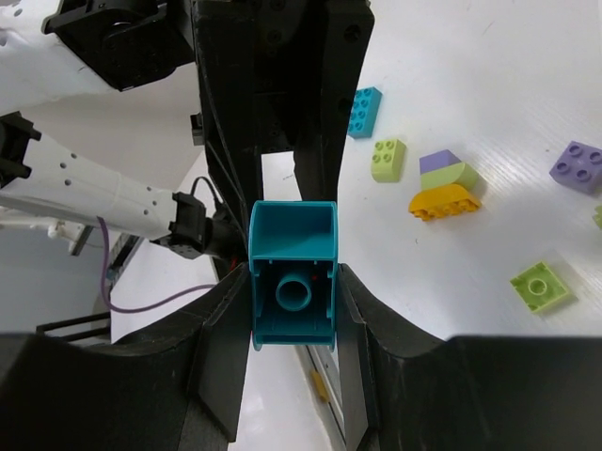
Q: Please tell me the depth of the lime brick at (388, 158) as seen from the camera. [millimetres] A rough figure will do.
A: 431
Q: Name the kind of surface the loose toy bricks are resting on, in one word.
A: Table
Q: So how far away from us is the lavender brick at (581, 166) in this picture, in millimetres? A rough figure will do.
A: 292
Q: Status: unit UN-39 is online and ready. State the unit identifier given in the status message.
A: UN-39
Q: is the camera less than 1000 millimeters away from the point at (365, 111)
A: yes
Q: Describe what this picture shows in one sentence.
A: Black gripper fingers hold a teal toy brick up close, next to another black gripper on a white robot arm, with colourful toy bricks scattered on a white surface behind them.
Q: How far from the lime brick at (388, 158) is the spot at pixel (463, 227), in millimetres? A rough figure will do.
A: 120
